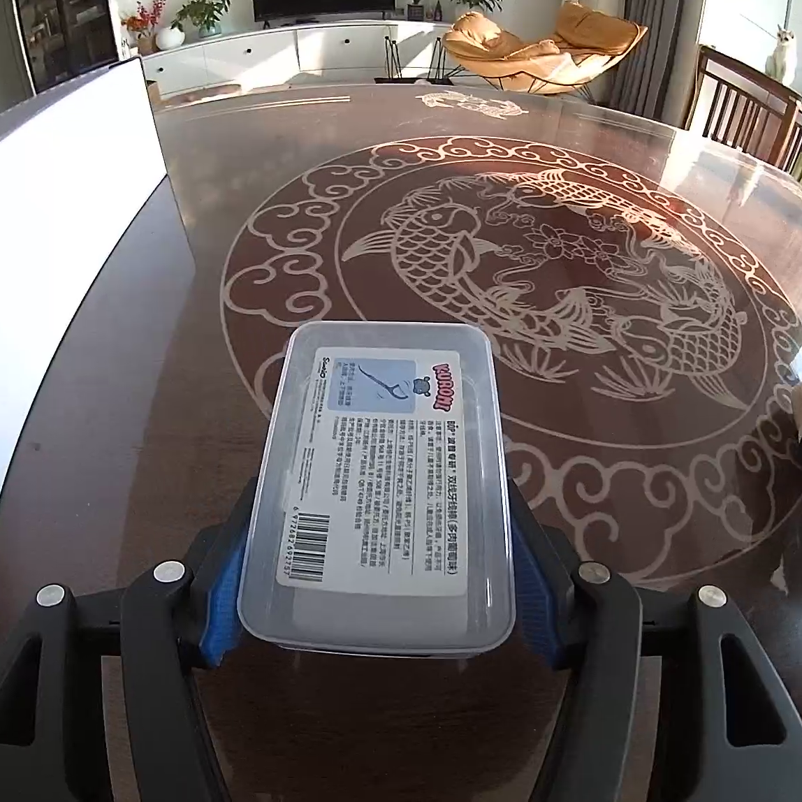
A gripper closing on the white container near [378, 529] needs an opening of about 56 mm.
